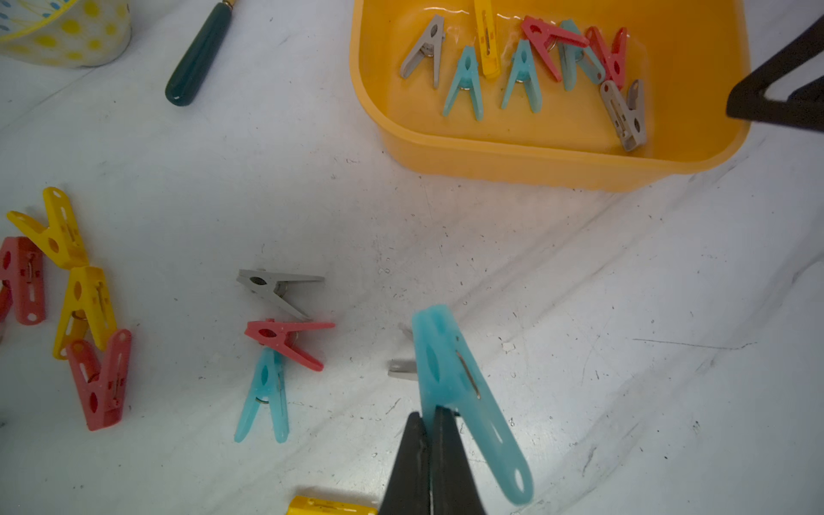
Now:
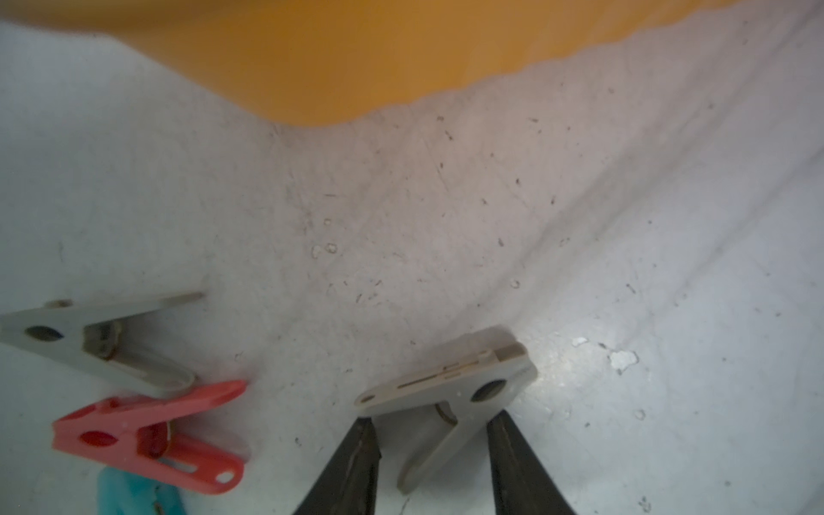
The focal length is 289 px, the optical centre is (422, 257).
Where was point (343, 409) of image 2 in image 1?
[376, 347]
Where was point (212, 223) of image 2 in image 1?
[336, 249]
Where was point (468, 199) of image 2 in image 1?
[450, 262]
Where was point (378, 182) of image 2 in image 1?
[413, 247]
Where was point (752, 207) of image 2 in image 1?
[567, 289]
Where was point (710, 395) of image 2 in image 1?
[546, 372]
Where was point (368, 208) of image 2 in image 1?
[406, 257]
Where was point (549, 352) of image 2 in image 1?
[475, 337]
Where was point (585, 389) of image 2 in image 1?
[490, 358]
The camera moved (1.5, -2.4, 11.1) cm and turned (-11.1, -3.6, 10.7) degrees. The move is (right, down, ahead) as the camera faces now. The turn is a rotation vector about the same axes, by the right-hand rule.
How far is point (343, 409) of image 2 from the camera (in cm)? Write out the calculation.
Same point in image 1: (376, 347)
Lens distortion: small, but non-square pixels can throw off triangulation
Depth by eye ~ 9.3 cm
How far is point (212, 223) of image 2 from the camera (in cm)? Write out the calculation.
Same point in image 1: (336, 249)
Lens distortion: small
Without the rotation = (336, 249) rotated by (11.1, 3.6, -10.7) degrees = (349, 208)
Parallax in x = 349 - 212 = 137 px
Pixels from centre = 349 - 422 = -73 px
Depth = (focal length * move right - pixels from centre * move ahead) / parallax = (289 * 1.5 - (-73) * 11.1) / 137 = (433.5 - (-810.3)) / 137 = 1243.8 / 137 = 9.1 cm
